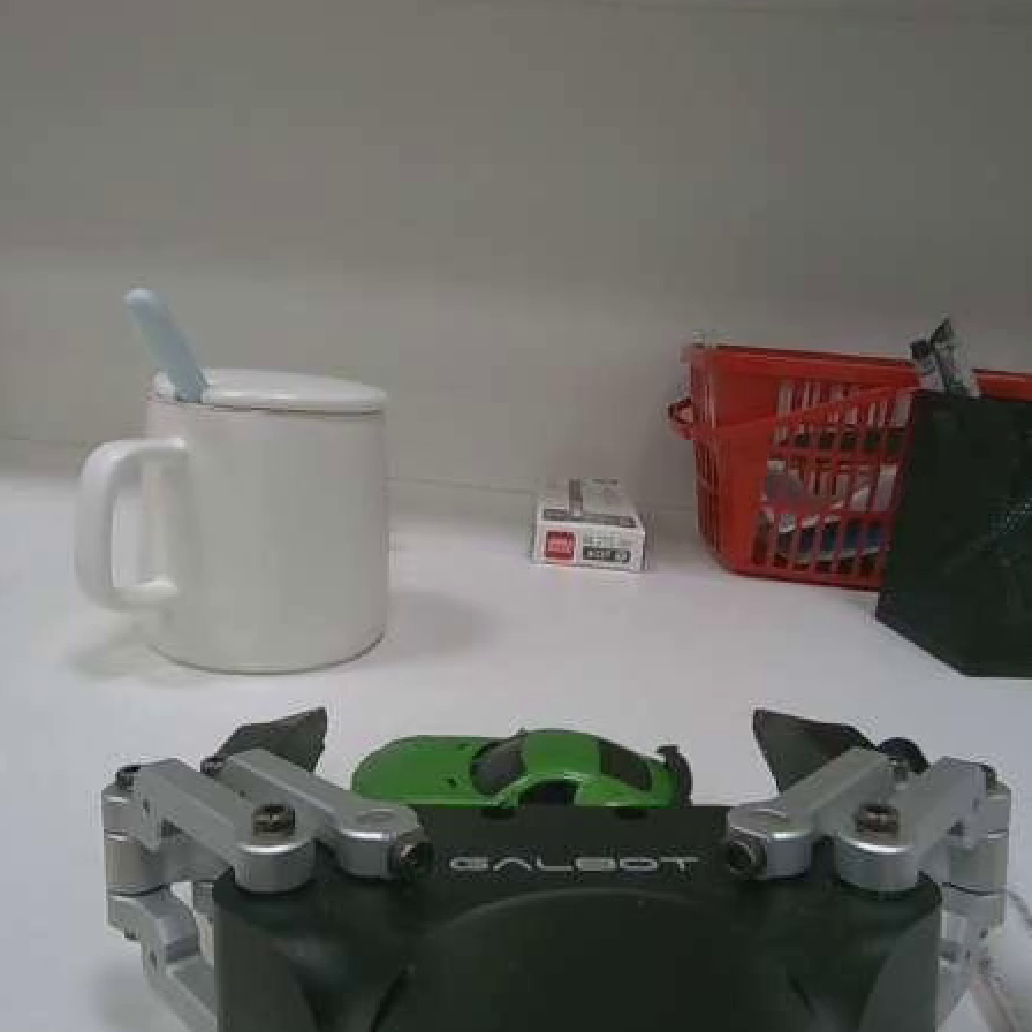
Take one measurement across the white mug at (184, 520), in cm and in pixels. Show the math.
True size ≈ 10.3 cm
Opposite edges: (77, 520), (385, 520)
Size in the image = 385 - 77 = 308 px
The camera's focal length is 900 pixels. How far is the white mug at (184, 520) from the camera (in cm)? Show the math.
Depth = focal length · true size / size in the image = 900 · 10.3 / 308 = 30.1 cm
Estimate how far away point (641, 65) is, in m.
0.581
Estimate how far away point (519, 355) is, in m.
0.632
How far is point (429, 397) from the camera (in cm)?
64.6
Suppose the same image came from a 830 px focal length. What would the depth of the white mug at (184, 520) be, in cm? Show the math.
Depth = focal length · true size / size in the image = 830 · 10.3 / 308 = 27.8 cm
